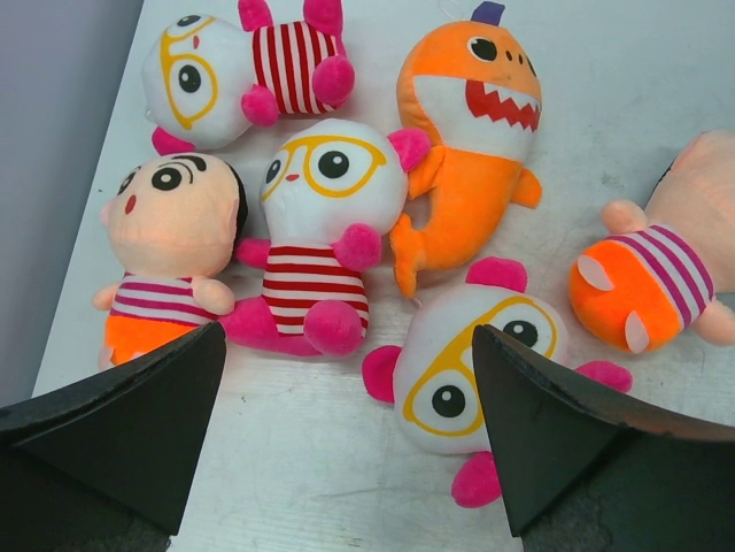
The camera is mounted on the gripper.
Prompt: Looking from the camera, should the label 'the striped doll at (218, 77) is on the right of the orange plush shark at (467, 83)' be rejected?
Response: yes

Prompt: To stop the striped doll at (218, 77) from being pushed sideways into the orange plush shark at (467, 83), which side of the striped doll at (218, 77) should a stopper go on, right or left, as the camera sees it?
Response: right

